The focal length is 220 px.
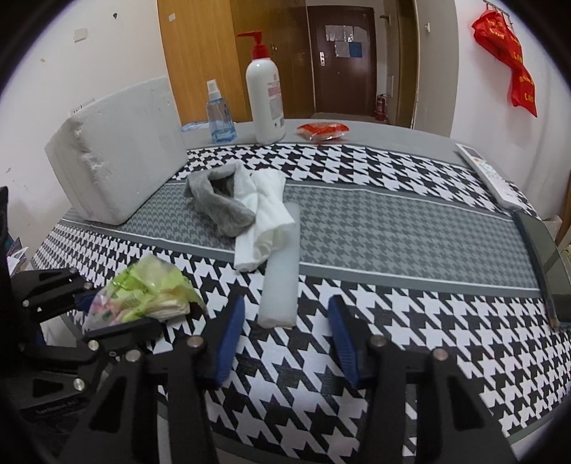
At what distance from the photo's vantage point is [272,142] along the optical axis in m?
0.332

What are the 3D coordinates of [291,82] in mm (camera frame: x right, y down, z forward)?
(56, -1750, 1928)

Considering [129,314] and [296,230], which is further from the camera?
[296,230]

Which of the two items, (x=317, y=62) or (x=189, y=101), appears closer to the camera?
(x=189, y=101)

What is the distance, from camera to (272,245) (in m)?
0.148

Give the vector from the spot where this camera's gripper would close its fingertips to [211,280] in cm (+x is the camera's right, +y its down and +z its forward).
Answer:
(-5.7, -0.8, 2.7)

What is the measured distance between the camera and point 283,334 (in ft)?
0.403

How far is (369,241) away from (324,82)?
3778 mm

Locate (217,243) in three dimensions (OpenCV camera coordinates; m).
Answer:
(-0.059, 0.001, 0.182)

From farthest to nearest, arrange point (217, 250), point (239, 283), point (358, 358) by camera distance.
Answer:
point (217, 250) > point (239, 283) > point (358, 358)

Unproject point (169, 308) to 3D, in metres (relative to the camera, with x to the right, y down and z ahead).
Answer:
(-0.073, 0.041, 0.119)

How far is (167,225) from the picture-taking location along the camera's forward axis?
0.694ft

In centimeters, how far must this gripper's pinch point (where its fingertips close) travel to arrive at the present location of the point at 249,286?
3.4

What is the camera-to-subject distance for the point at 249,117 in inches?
51.26

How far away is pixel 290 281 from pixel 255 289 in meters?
0.026

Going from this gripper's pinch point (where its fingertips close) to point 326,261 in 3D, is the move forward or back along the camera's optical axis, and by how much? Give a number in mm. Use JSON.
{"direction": "forward", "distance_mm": 29}

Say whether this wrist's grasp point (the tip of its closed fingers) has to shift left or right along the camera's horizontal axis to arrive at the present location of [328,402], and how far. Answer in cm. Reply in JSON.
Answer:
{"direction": "right", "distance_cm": 2.1}

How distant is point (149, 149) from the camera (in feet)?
0.783

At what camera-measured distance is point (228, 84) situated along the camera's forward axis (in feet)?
3.654

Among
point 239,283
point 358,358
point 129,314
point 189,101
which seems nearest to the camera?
point 358,358

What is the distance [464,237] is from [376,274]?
110 millimetres

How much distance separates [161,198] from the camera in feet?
0.846

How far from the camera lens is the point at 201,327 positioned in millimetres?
129

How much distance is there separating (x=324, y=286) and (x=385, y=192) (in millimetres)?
136

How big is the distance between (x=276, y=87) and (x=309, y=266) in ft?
0.954

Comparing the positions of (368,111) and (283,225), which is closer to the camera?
(283,225)

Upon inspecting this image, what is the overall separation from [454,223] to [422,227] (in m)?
0.045
